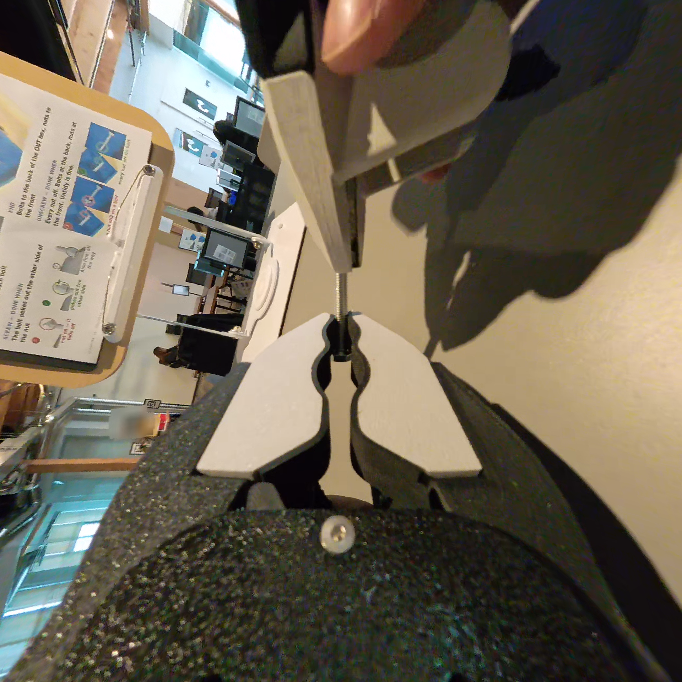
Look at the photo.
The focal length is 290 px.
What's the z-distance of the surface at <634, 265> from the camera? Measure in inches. 3.4
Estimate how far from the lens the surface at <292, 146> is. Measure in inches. 3.1
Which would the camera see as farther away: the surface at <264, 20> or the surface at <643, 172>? surface at <643, 172>
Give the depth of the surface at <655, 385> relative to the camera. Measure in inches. 3.1
